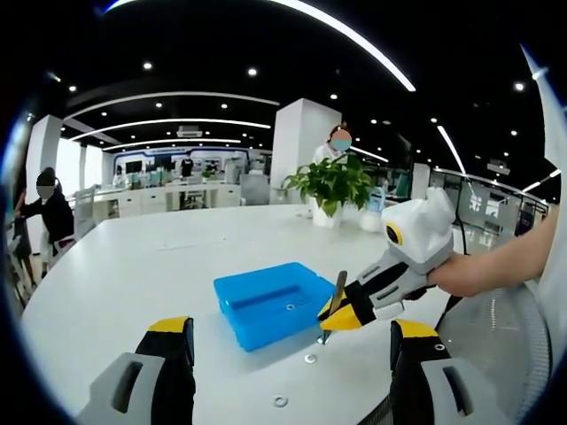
Where along the depth axis is the potted plant near (332, 186), counting from the camera? Report lengths in cm. -> Approx. 70.7 cm
What's the depth of the tweezers near (336, 302) in this frame? Report lengths in cm. -> Approx. 20.9 cm
please estimate depth for the point at (322, 140)
Report lengths in cm. -> Approx. 304.0 cm
Which is nearer in depth, the container near (267, 310) or the point at (204, 327)? -> The point at (204, 327)
Quick one: the point at (156, 166) or the loose washer near (310, 359), which is farther out from the camera? -> The point at (156, 166)
Estimate depth: the point at (241, 364). Report lengths in cm. -> Approx. 18.3 cm
Depth estimate for the point at (289, 138), please. Report lengths in cm. -> Approx. 307.2 cm
